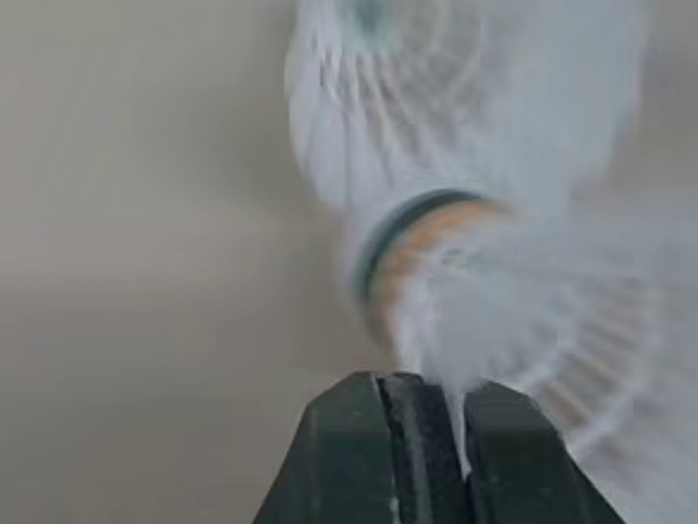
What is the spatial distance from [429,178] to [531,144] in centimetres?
2.3

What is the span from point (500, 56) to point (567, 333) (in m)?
0.070

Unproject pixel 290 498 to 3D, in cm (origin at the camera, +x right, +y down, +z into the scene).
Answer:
(-0.4, 1.8, 6.9)

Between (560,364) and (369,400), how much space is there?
0.183ft

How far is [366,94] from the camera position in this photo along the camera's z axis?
6.95 inches

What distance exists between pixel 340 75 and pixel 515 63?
3.3 cm

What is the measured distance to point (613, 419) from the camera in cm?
13.0

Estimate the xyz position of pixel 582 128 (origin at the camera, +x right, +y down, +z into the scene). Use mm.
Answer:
(44, -25, 182)

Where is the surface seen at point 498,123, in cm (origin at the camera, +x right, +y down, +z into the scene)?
(2.7, -2.5, 17.4)

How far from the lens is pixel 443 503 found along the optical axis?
0.070m

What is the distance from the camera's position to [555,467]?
0.072m

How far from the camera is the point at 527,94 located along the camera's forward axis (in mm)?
179

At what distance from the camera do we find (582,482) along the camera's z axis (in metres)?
0.070

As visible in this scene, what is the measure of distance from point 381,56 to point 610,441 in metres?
0.087

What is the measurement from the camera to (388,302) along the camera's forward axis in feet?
0.428

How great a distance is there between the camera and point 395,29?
0.605 ft

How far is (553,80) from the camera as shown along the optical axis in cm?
18.3
